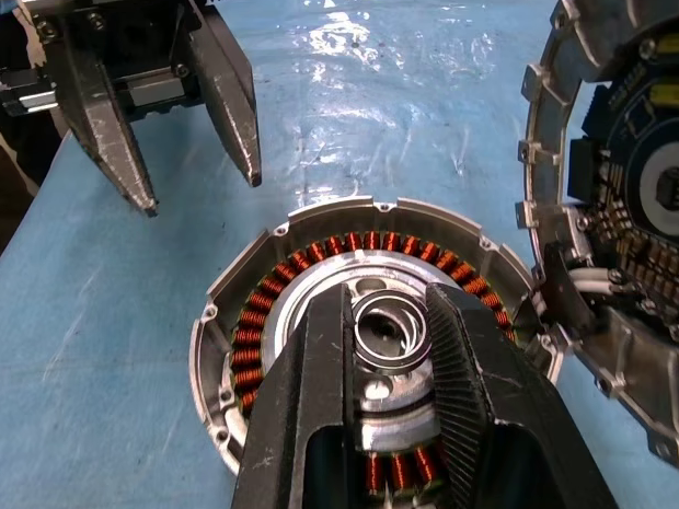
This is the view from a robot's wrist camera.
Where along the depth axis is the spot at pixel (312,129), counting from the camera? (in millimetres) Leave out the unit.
225
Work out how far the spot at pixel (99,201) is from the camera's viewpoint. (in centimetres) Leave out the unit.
19.9
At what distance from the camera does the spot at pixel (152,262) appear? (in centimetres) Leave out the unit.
17.4
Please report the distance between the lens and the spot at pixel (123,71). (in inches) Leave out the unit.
5.8
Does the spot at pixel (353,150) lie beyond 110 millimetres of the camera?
yes
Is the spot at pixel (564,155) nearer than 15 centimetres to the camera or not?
yes
